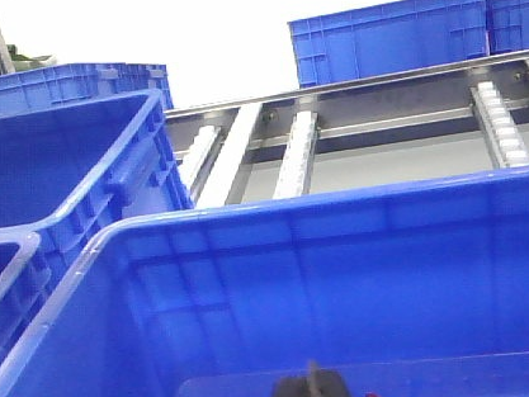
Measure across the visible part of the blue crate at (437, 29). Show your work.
Physical span ≈ 42.1 cm
Edges: (295, 54), (484, 20)
Span in pixels = √((484 − 295)² + (54 − 20)²) = 192 px
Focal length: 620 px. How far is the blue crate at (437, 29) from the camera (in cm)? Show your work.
Depth = focal length × physical span / span in pixels = 620 × 42.1 / 192 = 135.9 cm
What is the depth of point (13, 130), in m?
0.794
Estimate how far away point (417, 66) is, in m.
1.425
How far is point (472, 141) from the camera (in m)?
1.029
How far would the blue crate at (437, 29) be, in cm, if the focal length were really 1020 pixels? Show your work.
Depth = focal length × physical span / span in pixels = 1020 × 42.1 / 192 = 223.7 cm
